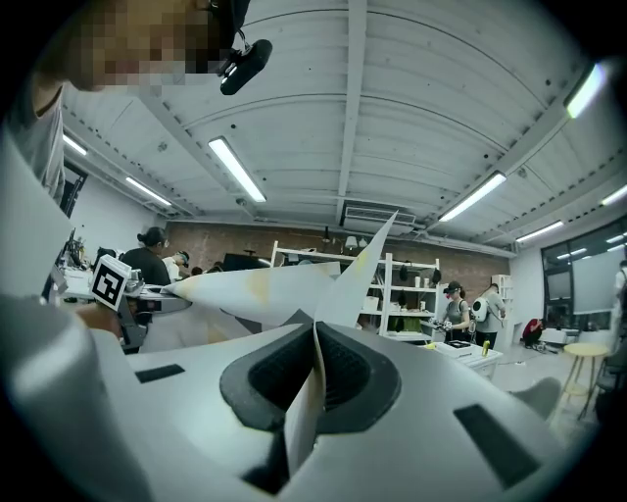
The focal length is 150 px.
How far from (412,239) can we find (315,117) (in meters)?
3.01

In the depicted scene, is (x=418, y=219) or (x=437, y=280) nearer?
(x=437, y=280)

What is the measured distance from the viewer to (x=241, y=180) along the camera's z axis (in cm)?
173.4

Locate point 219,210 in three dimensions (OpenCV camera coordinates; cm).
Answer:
(-257.9, -109.1, 357.0)

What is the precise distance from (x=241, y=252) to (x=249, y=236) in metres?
0.42

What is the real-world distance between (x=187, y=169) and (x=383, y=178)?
10.780 feet

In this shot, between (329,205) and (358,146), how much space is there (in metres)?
1.44

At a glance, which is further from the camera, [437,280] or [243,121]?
[437,280]

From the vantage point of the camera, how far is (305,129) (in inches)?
53.21

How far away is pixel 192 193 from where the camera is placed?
9.122ft

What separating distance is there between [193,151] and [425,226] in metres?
4.24

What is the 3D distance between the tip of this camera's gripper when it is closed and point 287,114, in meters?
1.81

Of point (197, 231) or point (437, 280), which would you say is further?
point (197, 231)

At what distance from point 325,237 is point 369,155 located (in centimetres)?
150.9

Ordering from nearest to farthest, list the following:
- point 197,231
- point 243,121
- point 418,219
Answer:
point 243,121, point 418,219, point 197,231

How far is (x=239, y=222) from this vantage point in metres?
3.40

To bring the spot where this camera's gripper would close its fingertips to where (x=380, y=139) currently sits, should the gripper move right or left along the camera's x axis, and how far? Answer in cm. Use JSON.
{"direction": "right", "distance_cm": 73.3}

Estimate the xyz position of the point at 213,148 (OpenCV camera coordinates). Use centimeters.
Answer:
(-105.6, -106.0, 118.2)

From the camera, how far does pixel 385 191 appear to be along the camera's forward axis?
2190 millimetres

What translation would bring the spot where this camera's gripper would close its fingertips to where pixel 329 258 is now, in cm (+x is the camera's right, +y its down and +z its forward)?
(27.2, 8.8, 247.2)

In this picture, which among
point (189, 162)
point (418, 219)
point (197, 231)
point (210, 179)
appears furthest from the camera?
point (197, 231)

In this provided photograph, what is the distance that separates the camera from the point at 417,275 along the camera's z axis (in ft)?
8.89

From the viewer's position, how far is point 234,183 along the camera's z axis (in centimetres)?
246.3

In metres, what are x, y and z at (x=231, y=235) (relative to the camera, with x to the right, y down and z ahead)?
(-2.090, -0.366, 3.445)

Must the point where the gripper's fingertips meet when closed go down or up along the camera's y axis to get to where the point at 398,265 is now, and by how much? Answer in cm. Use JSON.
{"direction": "down", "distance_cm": 20.4}

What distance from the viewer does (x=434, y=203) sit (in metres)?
2.14

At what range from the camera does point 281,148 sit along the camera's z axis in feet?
5.38
